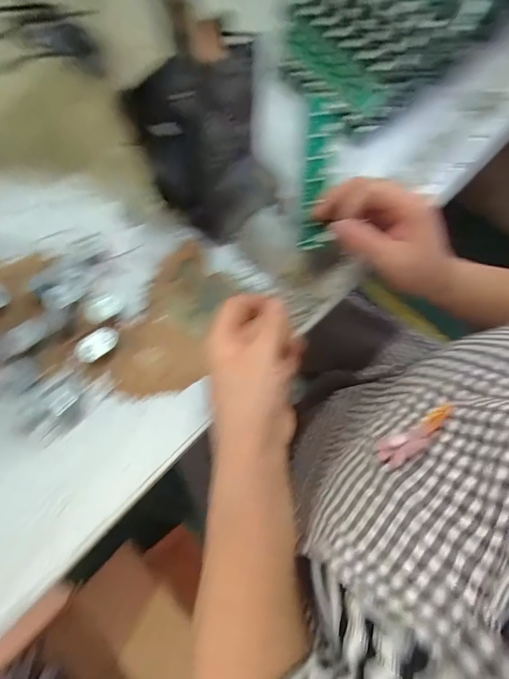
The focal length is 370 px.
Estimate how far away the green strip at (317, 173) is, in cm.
32.3
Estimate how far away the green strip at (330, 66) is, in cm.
38.6
